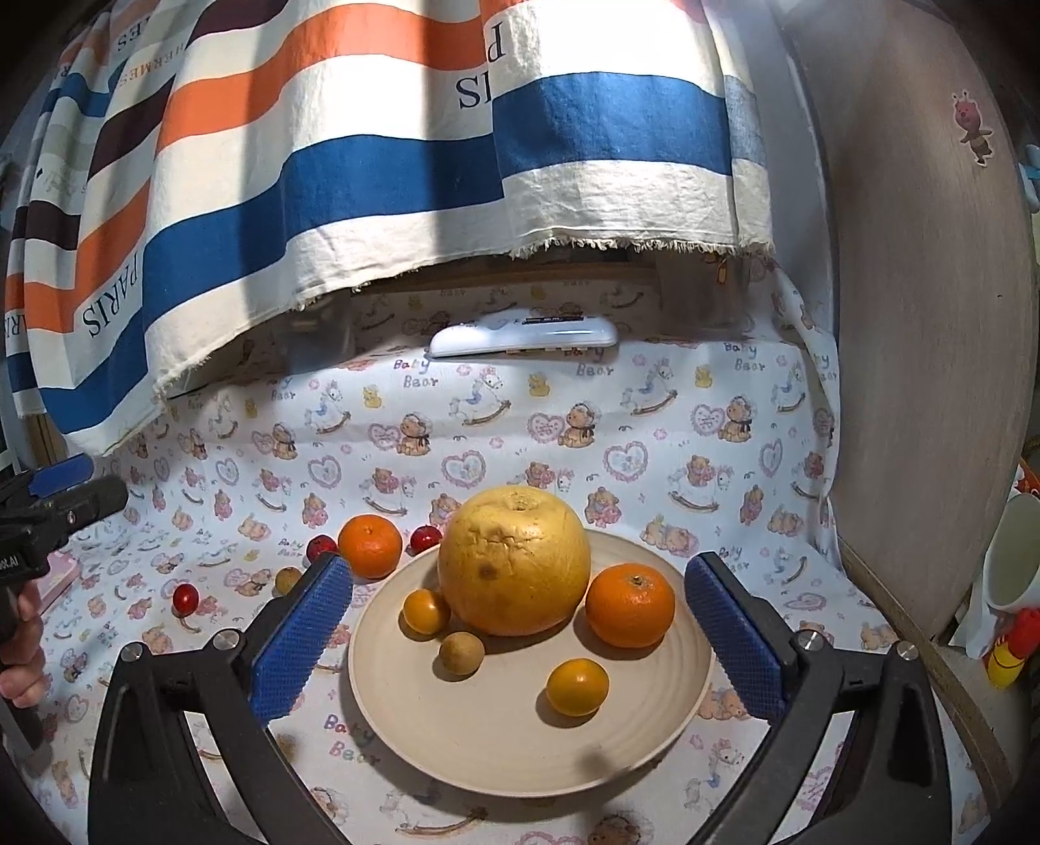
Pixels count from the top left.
From the viewpoint of this photo, the big yellow pomelo is 18 cm away.
From the viewpoint of this photo, the bear-print tablecloth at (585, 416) is 30 cm away.
From the viewpoint of this photo, the beige plate is 15 cm away.
The true width of the big yellow pomelo is 8 cm.
